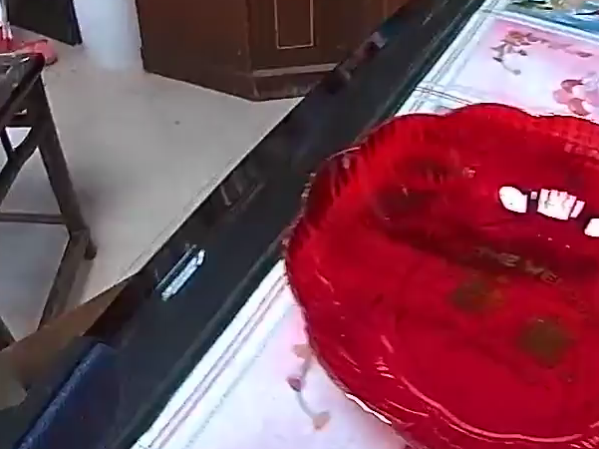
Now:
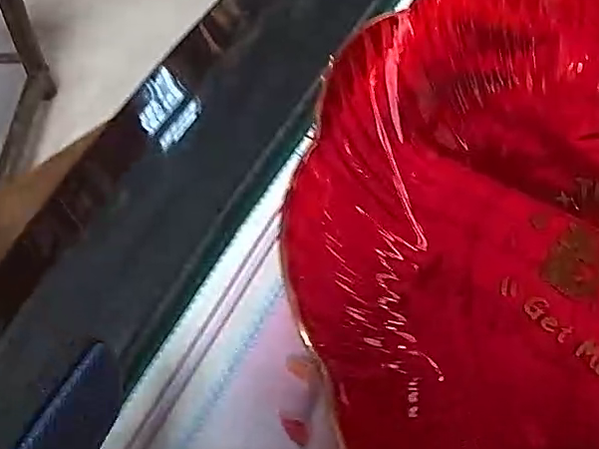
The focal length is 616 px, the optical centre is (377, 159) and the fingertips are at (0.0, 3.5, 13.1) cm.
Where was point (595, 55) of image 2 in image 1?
[488, 170]
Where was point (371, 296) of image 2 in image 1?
[338, 311]
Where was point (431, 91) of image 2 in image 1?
[375, 197]
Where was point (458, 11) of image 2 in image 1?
[392, 150]
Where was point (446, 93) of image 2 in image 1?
[386, 198]
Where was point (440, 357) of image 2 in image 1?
[382, 345]
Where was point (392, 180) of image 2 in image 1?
[350, 250]
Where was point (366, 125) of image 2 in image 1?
[332, 219]
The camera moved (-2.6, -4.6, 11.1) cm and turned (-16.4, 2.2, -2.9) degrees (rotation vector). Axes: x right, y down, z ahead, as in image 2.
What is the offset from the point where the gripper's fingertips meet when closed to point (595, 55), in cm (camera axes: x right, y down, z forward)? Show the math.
Match in image 1: (488, 170)
Lens distortion: too large to triangulate
Depth by eye ≈ 19.7 cm
Right of the camera ≈ 7.4 cm
Down from the camera ≈ -3.5 cm
From the fingertips = (right, down, depth) − fingertips = (7.4, -3.5, 19.7) − (0.0, 3.5, 13.1) = (7.4, -7.0, 6.6) cm
Would the fingertips close on that exact spot? no
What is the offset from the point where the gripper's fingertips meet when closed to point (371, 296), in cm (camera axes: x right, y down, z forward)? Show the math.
Match in image 1: (338, 311)
Lens distortion: small
With the camera's turn undone = (338, 311) rotated by (16.4, -2.2, 2.9) degrees = (312, 129)
Disparity in y = 129 − 296 = -167 px
Pixels from centre = 129 − 159 = -30 px
Depth = (focal length × move down − pixels from centre × move ahead) / disparity = (616 × (-4.6) − (-30) × 11.1) / (-167) = (-2833.6 − (-333)) / (-167) = -2500.6 / (-167) = 15.0 cm
Right of the camera = (x − centre x) × depth / focal length = (371 − 377) × 15.0 / 616 = -0.1 cm
Down from the camera = (y − centre y) × depth / focal length = (296 − 159) × 15.0 / 616 = 3.3 cm
From the fingertips = (right, down, depth) − fingertips = (-0.1, 3.3, 15.0) − (0.0, 3.5, 13.1) = (-0.1, -0.2, 1.9) cm
Would the fingertips close on that exact spot? no
